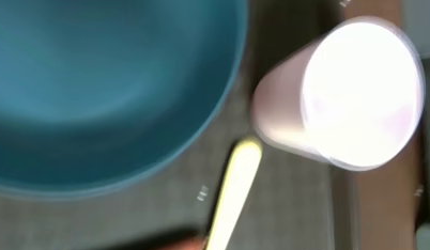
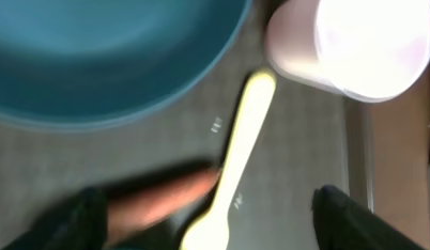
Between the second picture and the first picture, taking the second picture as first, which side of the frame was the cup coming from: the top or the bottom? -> the top
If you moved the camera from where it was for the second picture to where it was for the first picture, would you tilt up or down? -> up
